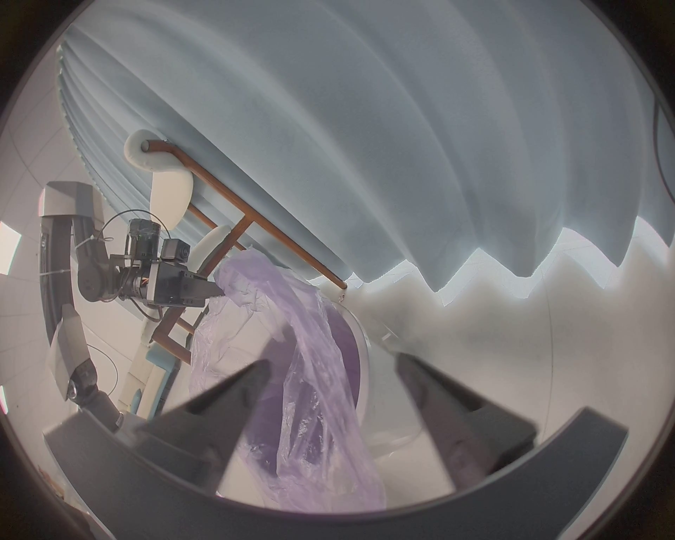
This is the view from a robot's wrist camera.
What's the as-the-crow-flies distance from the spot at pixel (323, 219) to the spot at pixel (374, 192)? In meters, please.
Around 0.176 m.
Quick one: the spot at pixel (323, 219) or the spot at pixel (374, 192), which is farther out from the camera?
The spot at pixel (323, 219).
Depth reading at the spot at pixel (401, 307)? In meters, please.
Around 0.436 m.
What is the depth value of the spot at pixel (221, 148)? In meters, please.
Around 0.286 m.
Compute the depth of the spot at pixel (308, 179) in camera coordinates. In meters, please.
Around 0.346 m.
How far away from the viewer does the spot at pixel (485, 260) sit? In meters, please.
Around 0.337 m.
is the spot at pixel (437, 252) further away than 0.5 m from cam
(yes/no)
No.
